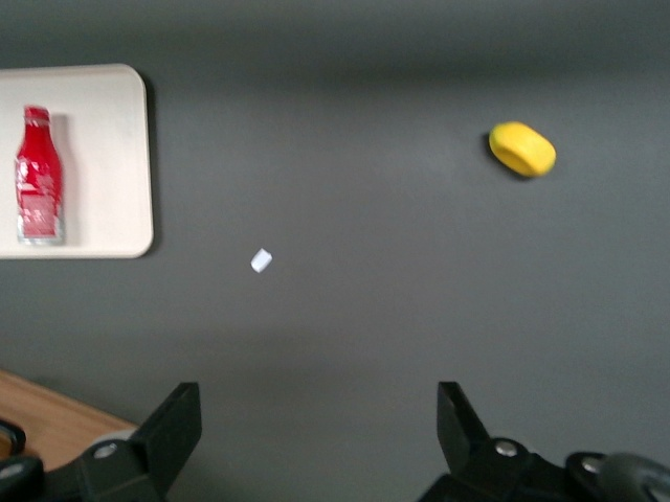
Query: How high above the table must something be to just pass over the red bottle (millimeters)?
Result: 47 millimeters
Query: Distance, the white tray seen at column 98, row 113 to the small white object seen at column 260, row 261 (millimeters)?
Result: 319 millimeters
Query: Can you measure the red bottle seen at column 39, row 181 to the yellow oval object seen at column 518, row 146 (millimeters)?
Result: 629 millimeters
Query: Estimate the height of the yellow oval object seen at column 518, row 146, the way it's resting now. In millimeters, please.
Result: 61 millimeters
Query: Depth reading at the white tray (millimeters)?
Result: 578 millimeters
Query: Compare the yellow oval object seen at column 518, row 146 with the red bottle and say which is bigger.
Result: the red bottle
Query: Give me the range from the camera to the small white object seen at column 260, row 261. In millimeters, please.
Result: 571 millimeters
